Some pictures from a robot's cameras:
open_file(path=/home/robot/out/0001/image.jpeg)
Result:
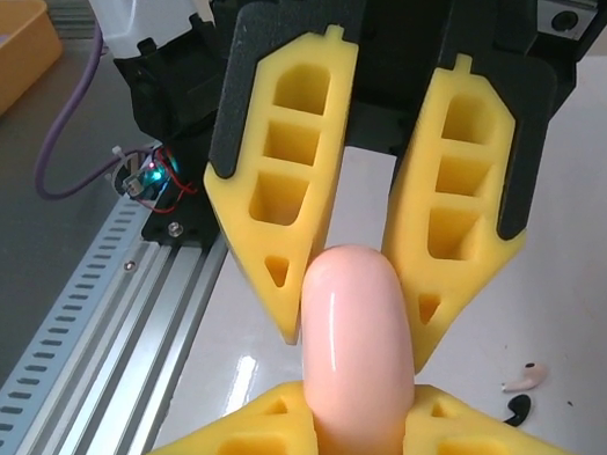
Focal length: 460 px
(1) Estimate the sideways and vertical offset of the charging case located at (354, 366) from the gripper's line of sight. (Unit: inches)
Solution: 0.1 inches left, 0.8 inches up.
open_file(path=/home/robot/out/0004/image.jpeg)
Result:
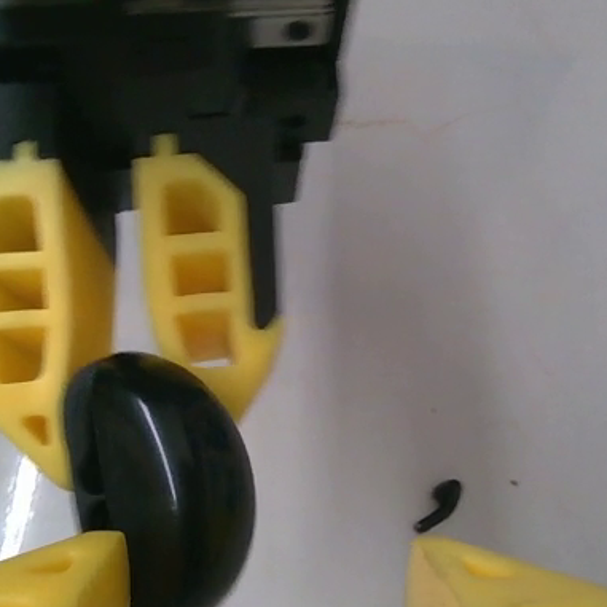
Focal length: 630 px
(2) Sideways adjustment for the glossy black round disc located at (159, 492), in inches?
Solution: 0.6 inches left.
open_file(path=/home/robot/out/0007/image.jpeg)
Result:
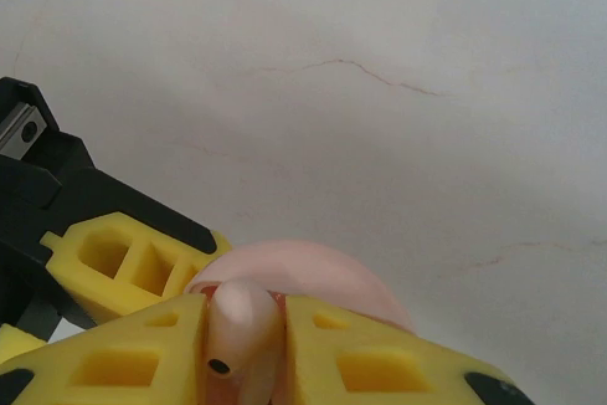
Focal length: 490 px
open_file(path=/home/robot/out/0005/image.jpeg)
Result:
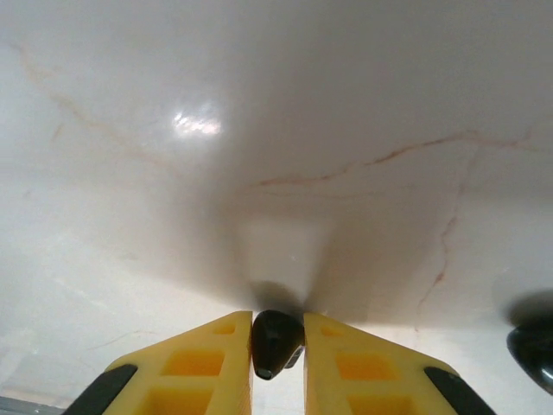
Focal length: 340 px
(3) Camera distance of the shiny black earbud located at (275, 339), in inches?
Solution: Roughly 3.3 inches.
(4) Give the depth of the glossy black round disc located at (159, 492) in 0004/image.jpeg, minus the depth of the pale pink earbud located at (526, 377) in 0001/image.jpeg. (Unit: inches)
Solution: -8.8 inches.
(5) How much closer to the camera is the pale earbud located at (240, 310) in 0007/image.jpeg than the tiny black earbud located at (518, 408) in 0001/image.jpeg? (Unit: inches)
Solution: 8.5 inches.
